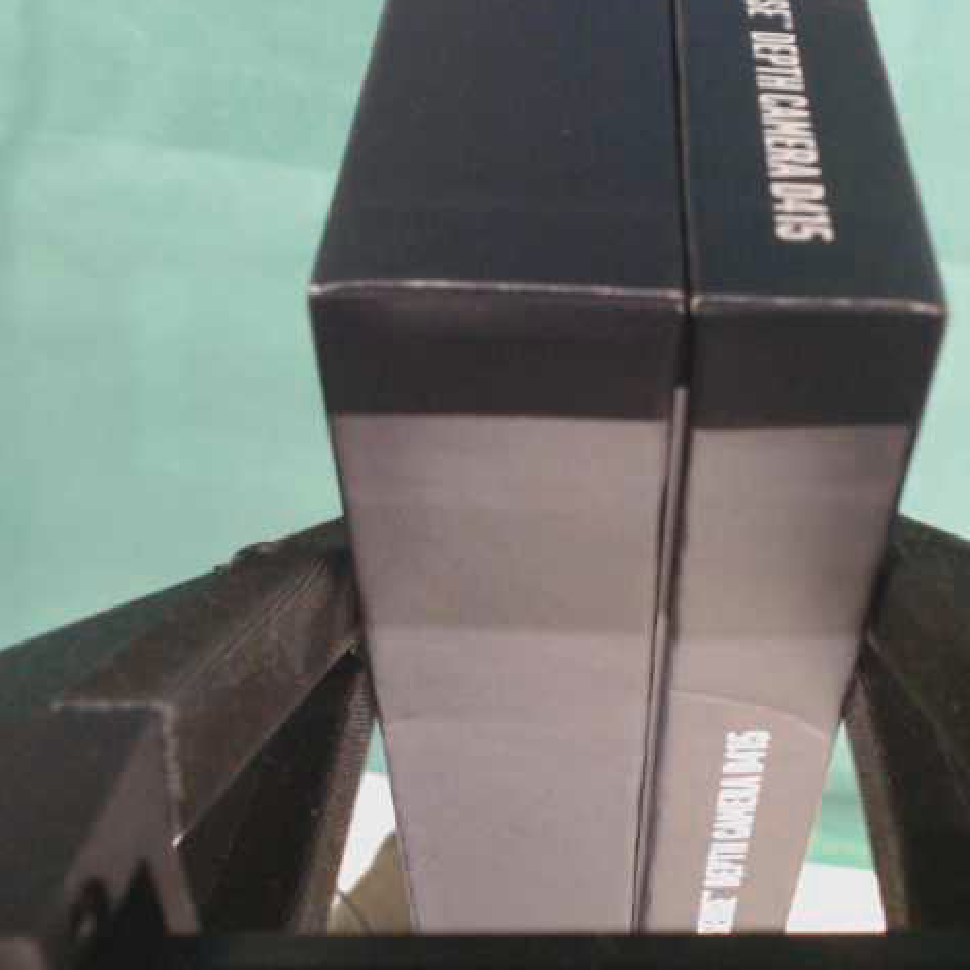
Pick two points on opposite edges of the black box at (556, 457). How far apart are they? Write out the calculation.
True size: about 4.6 cm
Edge pixels: (336, 457), (909, 457)
Size in the image = 909 - 336 = 573 px
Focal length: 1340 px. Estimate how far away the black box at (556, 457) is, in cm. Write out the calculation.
Distance from the camera = focal length * true size / size in the image = 1340 * 4.6 / 573 = 10.8 cm
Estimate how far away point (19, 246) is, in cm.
45.4
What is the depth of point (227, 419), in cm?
47.0
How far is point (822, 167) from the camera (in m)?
0.107
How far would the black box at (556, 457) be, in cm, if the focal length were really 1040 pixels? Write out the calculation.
Distance from the camera = focal length * true size / size in the image = 1040 * 4.6 / 573 = 8.3 cm
